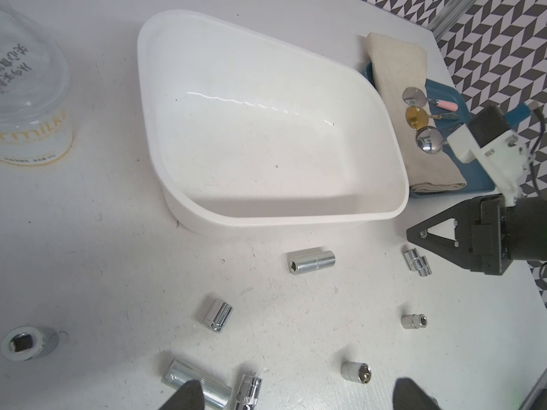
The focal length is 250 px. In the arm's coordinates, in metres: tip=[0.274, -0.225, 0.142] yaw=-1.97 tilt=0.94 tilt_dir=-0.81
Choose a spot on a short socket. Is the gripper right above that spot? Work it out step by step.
Short socket: at (416, 320)
Going straight down, the gripper lands at: (204, 359)
Error right in the picture ≈ 0.229 m
Error up in the picture ≈ 0.031 m
Picture right, in the arm's axes = (cos(yaw), sin(yaw)) = (cos(-1.97), sin(-1.97)) = (-0.389, -0.921)
Picture up, in the arm's axes = (-sin(yaw), cos(yaw)) = (0.921, -0.389)
Move = error right × picture right + error up × picture up = 0.229 × (-0.389, -0.921) + 0.031 × (0.921, -0.389) = (-0.061, -0.223) m
Goal = tip + move = (0.274, -0.225) + (-0.061, -0.223) = (0.213, -0.448) m
Distance to move = √((-0.061)² + (-0.223)²) = 0.231 m
Lined up (within 0.02 m)? 0.231 ≥ 0.02, so no
